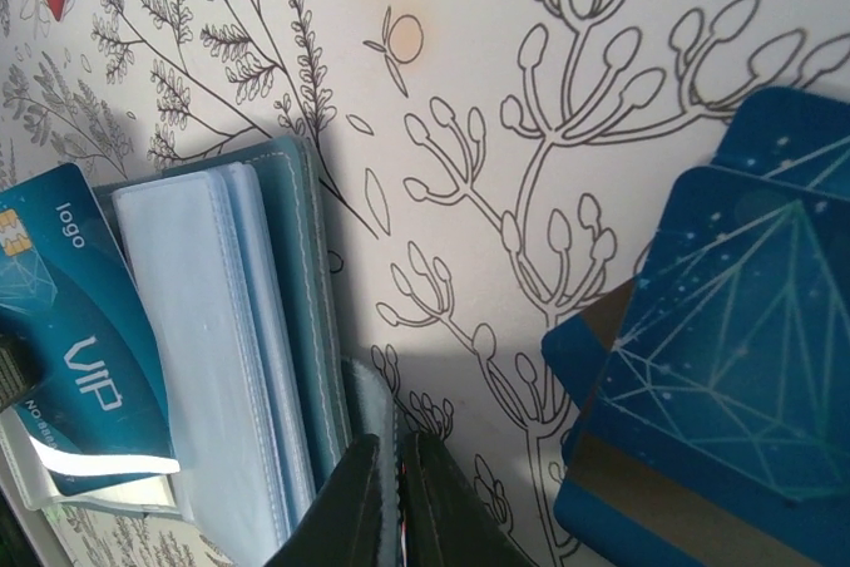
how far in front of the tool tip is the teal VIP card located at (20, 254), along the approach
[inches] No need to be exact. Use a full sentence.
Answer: Along the gripper's pointing direction, the teal VIP card located at (20, 254) lies ahead of the fingertips by 2 inches.
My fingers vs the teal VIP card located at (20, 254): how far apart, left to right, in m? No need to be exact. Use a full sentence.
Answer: The off-center distance of the teal VIP card located at (20, 254) from the gripper centerline is 0.10 metres left.
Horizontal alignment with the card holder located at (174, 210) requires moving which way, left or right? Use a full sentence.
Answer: The side of the gripper that the card holder located at (174, 210) is on is the left.
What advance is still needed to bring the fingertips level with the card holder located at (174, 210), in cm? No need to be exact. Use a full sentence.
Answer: The approach-axis offset between the TCP and the card holder located at (174, 210) is 3 centimetres.
